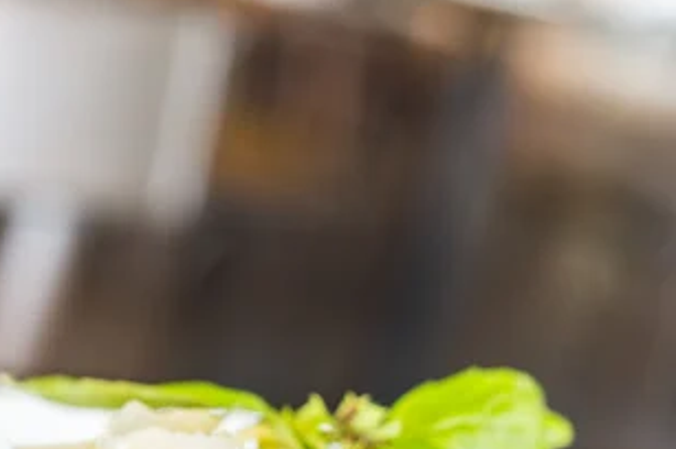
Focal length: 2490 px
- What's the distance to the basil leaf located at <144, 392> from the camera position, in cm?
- The depth is 46.6 centimeters.
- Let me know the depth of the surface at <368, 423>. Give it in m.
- 0.480 meters from the camera.
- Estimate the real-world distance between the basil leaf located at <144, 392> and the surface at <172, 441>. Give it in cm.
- approx 2.3 centimeters
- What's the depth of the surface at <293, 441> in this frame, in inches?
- It's 18.7 inches away.
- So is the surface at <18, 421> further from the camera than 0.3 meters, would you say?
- Yes
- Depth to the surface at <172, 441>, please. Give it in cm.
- Close to 44.6 centimeters.
